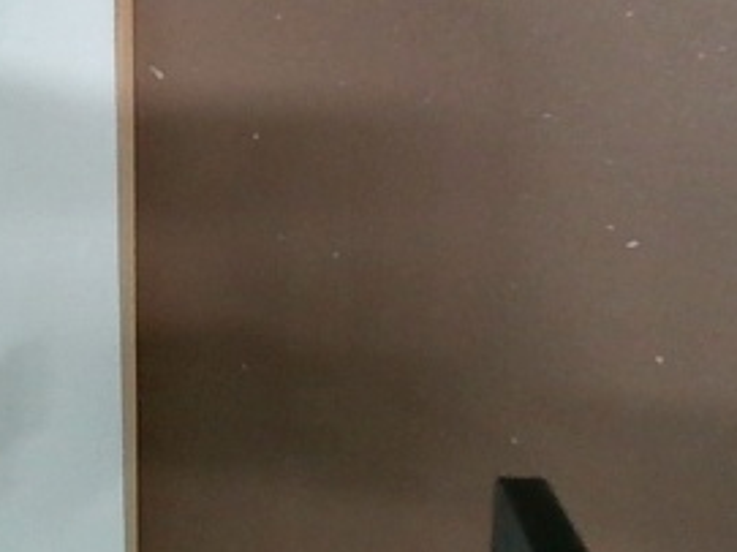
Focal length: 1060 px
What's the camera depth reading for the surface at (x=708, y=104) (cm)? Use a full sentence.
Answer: The surface at (x=708, y=104) is at a depth of 25.4cm.
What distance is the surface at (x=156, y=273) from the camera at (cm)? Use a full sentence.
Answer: From the viewpoint of this photo, the surface at (x=156, y=273) is 29.2cm away.
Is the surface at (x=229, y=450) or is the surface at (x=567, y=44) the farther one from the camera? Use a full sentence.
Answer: Of the surface at (x=229, y=450) and the surface at (x=567, y=44), the one sitting further away is the surface at (x=229, y=450).
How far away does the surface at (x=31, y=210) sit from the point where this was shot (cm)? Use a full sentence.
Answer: Looking through the camera, the surface at (x=31, y=210) is about 23.0cm away.
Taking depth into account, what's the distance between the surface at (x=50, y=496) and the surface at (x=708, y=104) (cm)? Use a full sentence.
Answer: The surface at (x=50, y=496) and the surface at (x=708, y=104) are 18.2cm apart.
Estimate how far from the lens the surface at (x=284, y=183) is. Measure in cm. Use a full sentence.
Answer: Seen from the camera, the surface at (x=284, y=183) lies at a depth of 27.8cm.
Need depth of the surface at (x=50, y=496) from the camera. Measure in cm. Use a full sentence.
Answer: In camera coordinates, the surface at (x=50, y=496) has a depth of 25.5cm.
